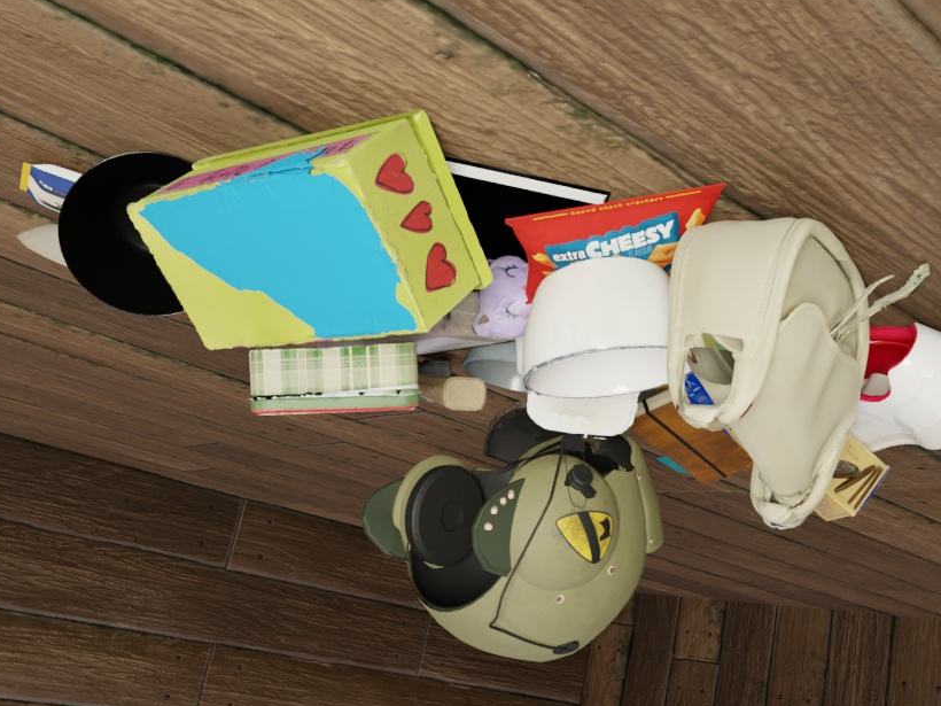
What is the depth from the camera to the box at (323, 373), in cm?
79.4
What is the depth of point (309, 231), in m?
0.643
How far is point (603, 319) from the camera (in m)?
0.645
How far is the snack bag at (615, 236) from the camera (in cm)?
68.8
